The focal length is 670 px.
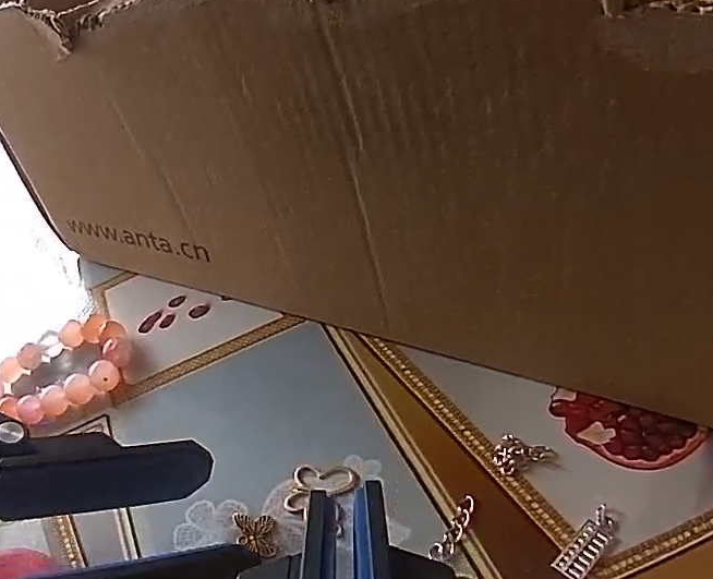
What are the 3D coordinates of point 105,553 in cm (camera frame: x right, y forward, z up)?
(-6.7, 16.0, -6.9)

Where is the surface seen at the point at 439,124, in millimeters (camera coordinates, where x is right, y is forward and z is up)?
(17, 132, 33)

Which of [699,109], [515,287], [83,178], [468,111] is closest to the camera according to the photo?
[699,109]

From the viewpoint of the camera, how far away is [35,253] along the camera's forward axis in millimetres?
276

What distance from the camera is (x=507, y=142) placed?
12.6 centimetres

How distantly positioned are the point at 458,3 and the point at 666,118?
0.04 meters

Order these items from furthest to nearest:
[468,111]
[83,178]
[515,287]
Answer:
1. [83,178]
2. [515,287]
3. [468,111]

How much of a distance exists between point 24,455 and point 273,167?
0.299ft

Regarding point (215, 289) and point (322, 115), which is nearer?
point (322, 115)

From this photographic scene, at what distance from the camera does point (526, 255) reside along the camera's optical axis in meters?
0.15

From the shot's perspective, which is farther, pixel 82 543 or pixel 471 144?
pixel 82 543

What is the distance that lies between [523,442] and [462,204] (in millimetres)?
63

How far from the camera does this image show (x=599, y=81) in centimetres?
10.7

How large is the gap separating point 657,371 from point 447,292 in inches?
2.20

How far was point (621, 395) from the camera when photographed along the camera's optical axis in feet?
0.53

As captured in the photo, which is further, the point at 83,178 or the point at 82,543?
the point at 83,178

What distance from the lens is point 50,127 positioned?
7.91 inches

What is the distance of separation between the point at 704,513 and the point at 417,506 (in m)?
0.07

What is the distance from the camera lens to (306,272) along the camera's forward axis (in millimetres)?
191

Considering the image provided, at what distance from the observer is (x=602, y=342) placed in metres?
0.15

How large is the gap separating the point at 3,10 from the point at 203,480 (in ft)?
0.48

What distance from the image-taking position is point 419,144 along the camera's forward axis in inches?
5.44

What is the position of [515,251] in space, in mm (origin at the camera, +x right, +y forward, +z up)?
(35, 147, 9)
